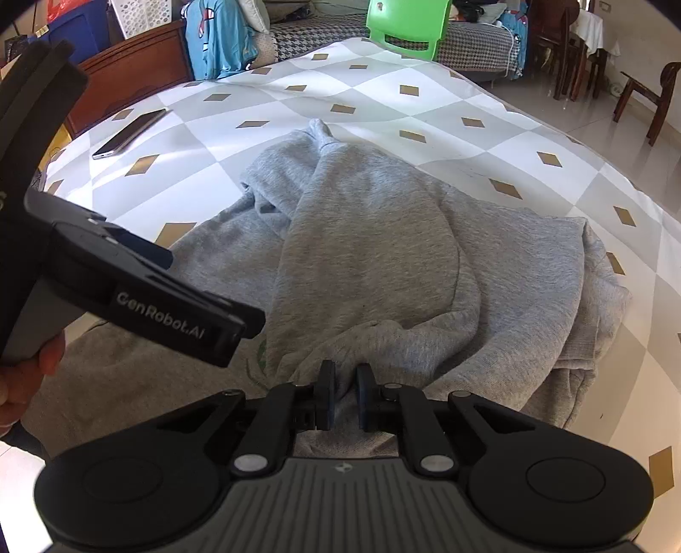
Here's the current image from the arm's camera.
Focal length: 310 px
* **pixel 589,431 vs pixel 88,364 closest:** Pixel 589,431.
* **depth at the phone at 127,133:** 16.8 in.
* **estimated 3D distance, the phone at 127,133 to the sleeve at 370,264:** 21.1 in.
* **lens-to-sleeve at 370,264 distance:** 8.9 in.
